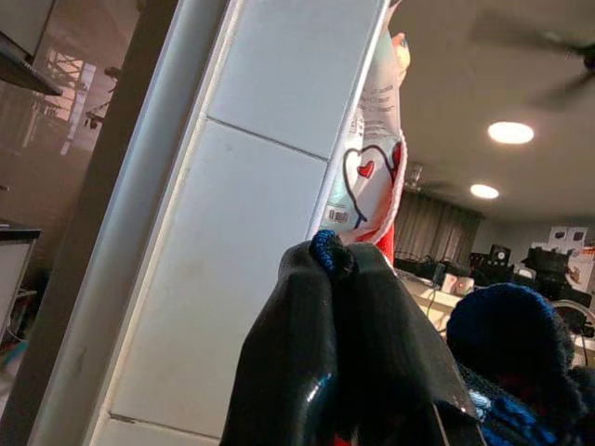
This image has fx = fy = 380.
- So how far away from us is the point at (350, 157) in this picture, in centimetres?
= 47.0
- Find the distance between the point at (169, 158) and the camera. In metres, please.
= 0.343
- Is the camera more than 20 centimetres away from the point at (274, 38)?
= yes
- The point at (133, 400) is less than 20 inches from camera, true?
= yes
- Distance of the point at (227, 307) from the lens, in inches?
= 14.2
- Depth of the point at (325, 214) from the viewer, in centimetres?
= 43.9
